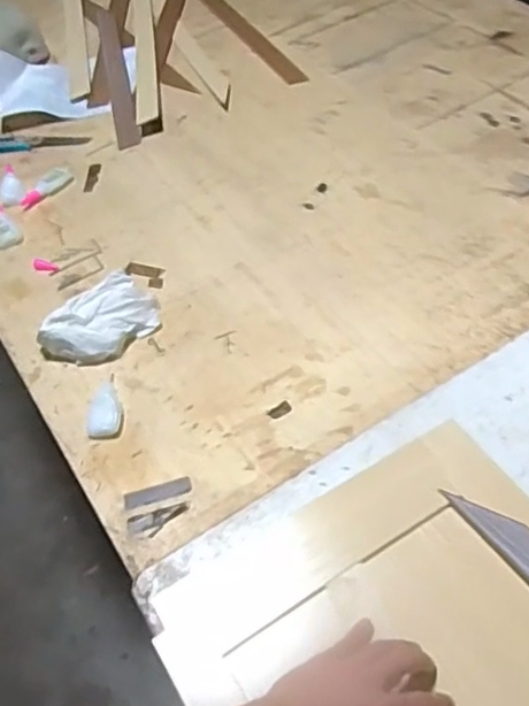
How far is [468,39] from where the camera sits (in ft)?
4.342

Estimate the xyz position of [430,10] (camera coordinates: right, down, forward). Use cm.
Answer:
(33.9, -69.7, 140.7)

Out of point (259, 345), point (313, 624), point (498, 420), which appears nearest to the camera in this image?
point (313, 624)

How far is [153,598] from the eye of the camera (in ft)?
2.294

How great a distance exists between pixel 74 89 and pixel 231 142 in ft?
1.199

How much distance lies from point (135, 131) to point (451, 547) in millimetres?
938

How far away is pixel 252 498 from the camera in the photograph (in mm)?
771

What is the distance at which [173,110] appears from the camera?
1.288 metres

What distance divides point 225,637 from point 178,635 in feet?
0.153

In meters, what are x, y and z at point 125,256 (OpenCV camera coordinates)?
(-0.216, -0.149, 1.070)

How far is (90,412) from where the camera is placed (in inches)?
34.10

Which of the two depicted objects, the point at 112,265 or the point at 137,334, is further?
the point at 112,265

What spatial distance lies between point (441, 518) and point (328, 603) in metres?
0.145

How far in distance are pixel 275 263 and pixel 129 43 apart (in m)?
0.754

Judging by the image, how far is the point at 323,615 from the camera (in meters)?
0.661

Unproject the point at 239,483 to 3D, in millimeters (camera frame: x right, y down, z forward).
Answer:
(-29, 152, 786)

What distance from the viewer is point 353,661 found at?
0.562 metres

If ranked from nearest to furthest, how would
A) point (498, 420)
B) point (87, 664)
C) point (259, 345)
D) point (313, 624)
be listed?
point (313, 624)
point (498, 420)
point (259, 345)
point (87, 664)

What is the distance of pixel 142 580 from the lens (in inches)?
28.11

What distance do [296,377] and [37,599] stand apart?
1103 millimetres

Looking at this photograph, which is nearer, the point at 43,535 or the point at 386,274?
the point at 386,274

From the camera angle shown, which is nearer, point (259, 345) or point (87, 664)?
point (259, 345)

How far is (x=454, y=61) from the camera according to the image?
1.277 metres
